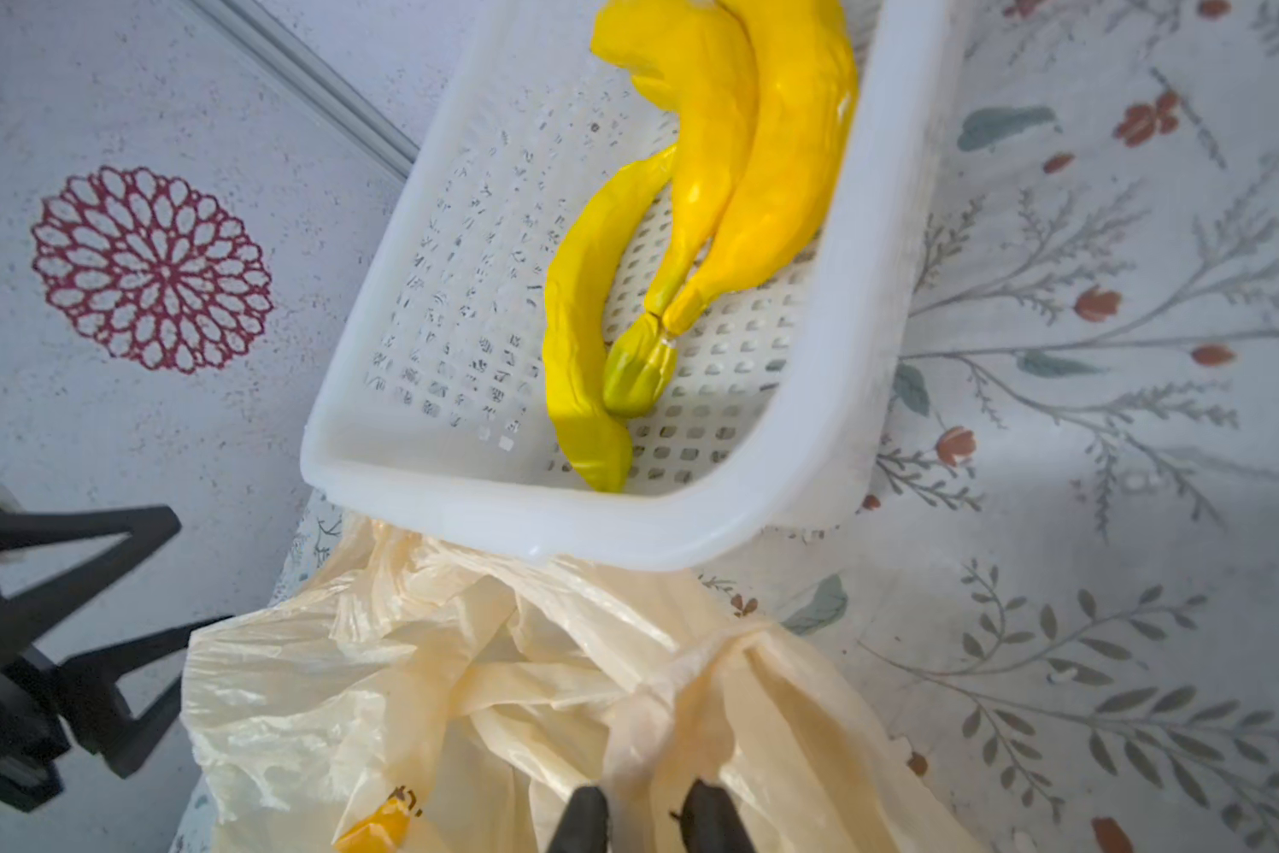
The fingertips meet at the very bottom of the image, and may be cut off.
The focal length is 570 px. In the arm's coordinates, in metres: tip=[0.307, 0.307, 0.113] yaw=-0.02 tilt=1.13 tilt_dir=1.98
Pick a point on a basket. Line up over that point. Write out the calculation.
Basket: at (858, 349)
Where the gripper would land: (653, 822)
Gap right in the picture ~ 0.048 m
Gap up in the picture ~ 0.066 m
Picture right, in the arm's axes = (cos(yaw), sin(yaw)) = (cos(-0.02), sin(-0.02)) = (1.000, -0.020)
Picture up, in the arm's axes = (-sin(yaw), cos(yaw)) = (0.020, 1.000)
Move = gap right * picture right + gap up * picture up = 0.048 * (1.000, -0.020) + 0.066 * (0.020, 1.000) = (0.049, 0.065) m
Goal = tip + move = (0.307, 0.307) + (0.049, 0.065) = (0.356, 0.372) m
Distance to move = sqrt(0.049**2 + 0.065**2) = 0.081 m
Lined up to begin with (within 0.02 m)? 0.081 >= 0.02, so no
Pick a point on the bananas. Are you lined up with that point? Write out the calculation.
Bananas: at (731, 172)
Where the gripper would land: (653, 822)
Gap right in the picture ~ -0.001 m
Gap up in the picture ~ 0.217 m
Picture right, in the arm's axes = (cos(yaw), sin(yaw)) = (cos(-0.02), sin(-0.02)) = (1.000, -0.020)
Picture up, in the arm's axes = (-sin(yaw), cos(yaw)) = (0.020, 1.000)
Move = gap right * picture right + gap up * picture up = -0.001 * (1.000, -0.020) + 0.217 * (0.020, 1.000) = (0.003, 0.217) m
Goal = tip + move = (0.307, 0.307) + (0.003, 0.217) = (0.310, 0.524) m
Distance to move = sqrt(0.003**2 + 0.217**2) = 0.217 m
Lined up (within 0.02 m)? 0.217 >= 0.02, so no
